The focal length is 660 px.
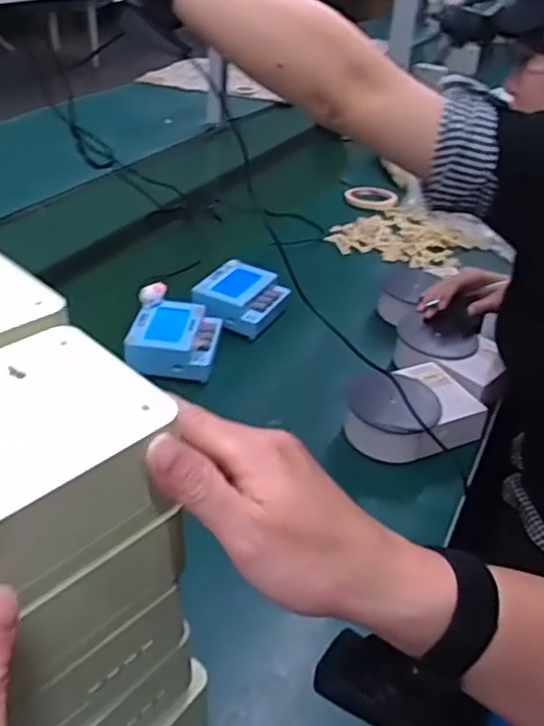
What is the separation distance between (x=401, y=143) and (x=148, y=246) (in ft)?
2.095

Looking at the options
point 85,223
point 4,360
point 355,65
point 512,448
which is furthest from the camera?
point 85,223

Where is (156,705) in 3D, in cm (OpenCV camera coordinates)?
(-6.7, 19.7, 39.8)

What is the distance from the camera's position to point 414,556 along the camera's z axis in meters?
0.324

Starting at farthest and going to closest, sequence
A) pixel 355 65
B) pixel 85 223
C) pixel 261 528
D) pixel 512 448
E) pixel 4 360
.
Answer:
1. pixel 85 223
2. pixel 512 448
3. pixel 355 65
4. pixel 4 360
5. pixel 261 528

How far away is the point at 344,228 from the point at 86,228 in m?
0.439

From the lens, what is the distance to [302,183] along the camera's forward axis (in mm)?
1313

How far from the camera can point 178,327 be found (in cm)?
76.8

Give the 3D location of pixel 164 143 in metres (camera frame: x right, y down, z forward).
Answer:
(-0.232, -0.473, 1.383)

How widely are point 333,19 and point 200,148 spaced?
1.064 m

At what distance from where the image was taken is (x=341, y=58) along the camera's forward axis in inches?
21.18

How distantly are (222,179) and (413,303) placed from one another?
635mm

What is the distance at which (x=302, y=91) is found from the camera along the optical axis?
56.9 centimetres

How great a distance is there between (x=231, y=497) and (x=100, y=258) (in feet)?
2.869

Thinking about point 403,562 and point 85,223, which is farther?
point 85,223

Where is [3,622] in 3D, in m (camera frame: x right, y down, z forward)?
(-0.098, 0.094, 0.246)

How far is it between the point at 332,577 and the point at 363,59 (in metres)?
0.423

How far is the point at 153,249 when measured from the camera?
3.643 ft

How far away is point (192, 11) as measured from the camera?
544 millimetres

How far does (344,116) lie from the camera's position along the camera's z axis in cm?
57.1

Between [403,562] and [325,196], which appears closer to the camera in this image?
[403,562]

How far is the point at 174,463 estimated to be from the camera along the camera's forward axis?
29.8cm

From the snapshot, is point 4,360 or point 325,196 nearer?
point 4,360
